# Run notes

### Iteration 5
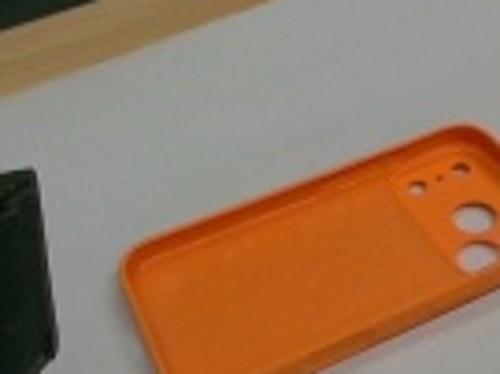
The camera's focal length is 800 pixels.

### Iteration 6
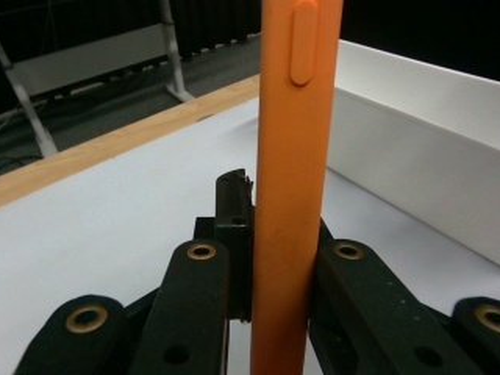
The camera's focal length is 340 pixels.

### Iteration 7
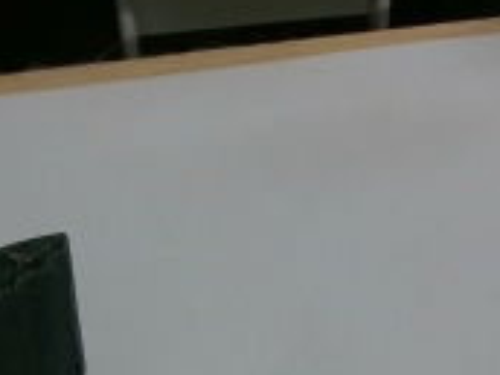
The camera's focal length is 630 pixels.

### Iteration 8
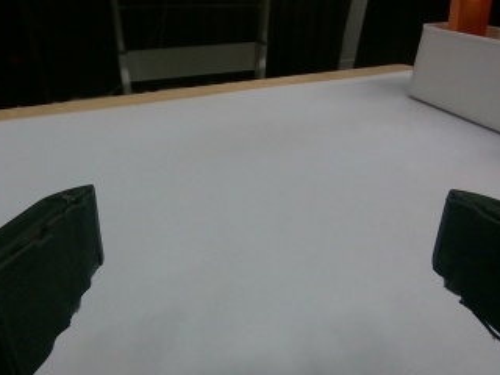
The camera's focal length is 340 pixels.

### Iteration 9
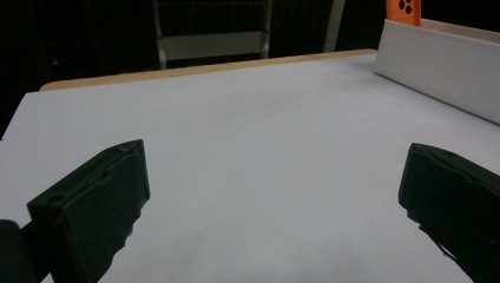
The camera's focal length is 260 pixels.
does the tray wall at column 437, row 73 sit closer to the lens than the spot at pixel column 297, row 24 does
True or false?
True.
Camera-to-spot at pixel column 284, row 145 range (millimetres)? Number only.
278
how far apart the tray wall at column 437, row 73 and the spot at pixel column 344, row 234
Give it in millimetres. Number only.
343
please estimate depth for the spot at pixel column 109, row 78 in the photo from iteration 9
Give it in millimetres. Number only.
451
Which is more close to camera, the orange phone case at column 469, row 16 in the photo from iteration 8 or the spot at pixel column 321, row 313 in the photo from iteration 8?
spot at pixel column 321, row 313 in the photo from iteration 8
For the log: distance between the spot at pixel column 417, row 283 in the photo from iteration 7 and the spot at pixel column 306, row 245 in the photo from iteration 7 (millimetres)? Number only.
51
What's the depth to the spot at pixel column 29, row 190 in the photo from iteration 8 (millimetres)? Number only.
257
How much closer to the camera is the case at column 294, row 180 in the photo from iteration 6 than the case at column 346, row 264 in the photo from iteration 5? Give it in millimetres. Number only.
214
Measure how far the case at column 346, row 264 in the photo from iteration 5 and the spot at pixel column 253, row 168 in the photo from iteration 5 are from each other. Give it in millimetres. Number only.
67
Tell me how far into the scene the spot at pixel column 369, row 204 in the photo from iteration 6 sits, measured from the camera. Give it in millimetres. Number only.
324
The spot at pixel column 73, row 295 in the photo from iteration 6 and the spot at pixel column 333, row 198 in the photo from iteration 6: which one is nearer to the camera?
spot at pixel column 73, row 295 in the photo from iteration 6
